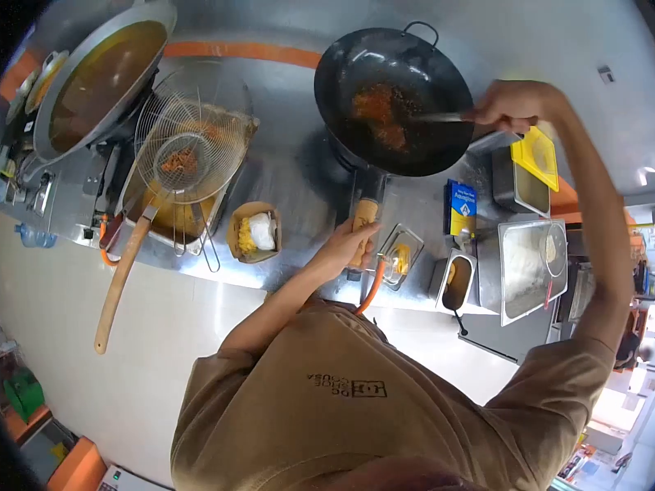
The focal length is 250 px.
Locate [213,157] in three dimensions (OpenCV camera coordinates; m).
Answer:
(-0.259, -0.197, 0.498)

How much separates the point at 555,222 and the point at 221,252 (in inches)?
50.22

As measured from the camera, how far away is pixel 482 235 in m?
0.73

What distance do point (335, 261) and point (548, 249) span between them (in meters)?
0.95

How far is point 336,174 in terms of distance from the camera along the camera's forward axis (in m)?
0.69

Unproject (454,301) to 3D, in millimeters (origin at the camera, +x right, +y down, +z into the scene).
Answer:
(382, 170, 676)

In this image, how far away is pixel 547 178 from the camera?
670mm

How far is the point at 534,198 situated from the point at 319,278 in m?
1.00

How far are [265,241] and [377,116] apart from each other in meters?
0.41

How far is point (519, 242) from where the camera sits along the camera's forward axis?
2.615 ft

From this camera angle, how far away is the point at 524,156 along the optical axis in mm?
650

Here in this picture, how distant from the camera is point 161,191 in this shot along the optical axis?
18.57 inches

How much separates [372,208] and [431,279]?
1.279ft

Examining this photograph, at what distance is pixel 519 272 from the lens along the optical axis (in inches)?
30.95

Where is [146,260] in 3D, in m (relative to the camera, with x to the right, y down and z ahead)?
(-0.505, 0.039, 0.564)

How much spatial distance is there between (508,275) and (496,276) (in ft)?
0.60

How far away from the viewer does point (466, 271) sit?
25.78 inches

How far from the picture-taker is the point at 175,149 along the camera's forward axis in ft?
1.60

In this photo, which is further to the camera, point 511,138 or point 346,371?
point 511,138

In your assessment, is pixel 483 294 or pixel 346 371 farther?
pixel 483 294
